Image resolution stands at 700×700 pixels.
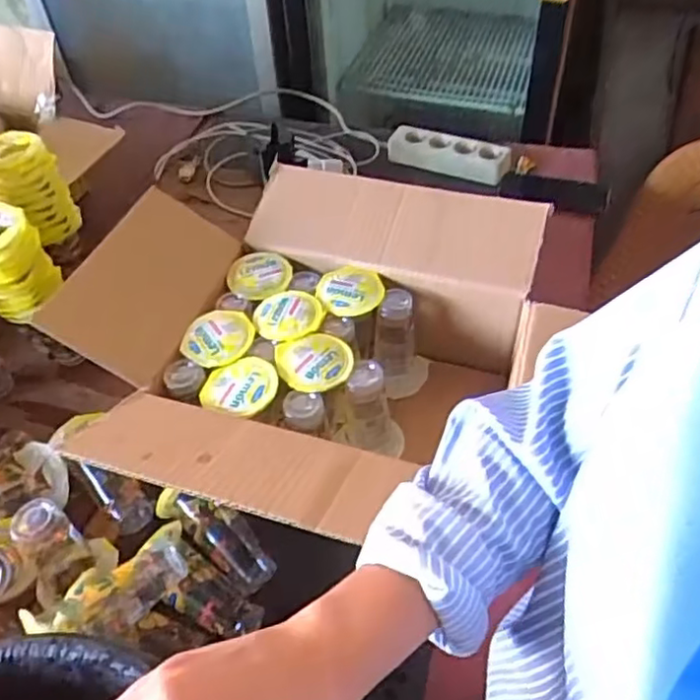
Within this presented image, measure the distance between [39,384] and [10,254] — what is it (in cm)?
20.6

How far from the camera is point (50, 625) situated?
0.517 metres

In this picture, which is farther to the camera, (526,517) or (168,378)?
(168,378)

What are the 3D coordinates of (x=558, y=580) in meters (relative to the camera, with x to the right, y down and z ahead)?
(0.111, 0.122, 0.354)

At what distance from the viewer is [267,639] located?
0.951ft

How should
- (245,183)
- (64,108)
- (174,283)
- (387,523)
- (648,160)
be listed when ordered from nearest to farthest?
(387,523), (174,283), (245,183), (64,108), (648,160)

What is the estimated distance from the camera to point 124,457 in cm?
52.9

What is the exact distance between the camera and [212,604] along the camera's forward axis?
1.920 feet

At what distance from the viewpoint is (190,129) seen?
1300mm

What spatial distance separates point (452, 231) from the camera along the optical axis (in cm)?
78.0

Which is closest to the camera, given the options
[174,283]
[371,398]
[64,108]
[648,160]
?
[371,398]

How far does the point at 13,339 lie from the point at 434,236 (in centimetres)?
54.0

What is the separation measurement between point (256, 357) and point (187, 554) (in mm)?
197

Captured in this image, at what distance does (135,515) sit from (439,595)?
45.6 centimetres

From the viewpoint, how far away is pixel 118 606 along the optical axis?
1.813 ft

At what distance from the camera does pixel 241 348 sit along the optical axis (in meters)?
0.678

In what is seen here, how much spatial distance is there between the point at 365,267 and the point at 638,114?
3.932 feet

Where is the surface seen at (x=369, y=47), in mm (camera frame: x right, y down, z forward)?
(48, -755, 1671)

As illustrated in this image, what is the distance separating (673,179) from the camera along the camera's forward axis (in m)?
1.209

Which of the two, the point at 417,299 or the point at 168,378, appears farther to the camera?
the point at 417,299

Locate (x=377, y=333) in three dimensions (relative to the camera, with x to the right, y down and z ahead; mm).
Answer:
(31, -18, 756)

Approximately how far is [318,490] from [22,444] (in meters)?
0.381

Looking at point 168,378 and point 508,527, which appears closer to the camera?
point 508,527
